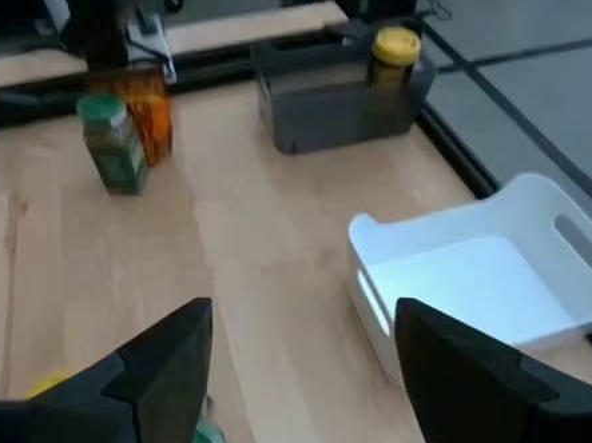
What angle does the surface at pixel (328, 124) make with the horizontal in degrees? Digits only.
88

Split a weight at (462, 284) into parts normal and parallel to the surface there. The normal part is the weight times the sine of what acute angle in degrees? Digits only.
88

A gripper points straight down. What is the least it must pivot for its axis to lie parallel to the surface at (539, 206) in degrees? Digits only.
13

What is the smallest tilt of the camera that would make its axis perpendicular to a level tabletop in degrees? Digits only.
39

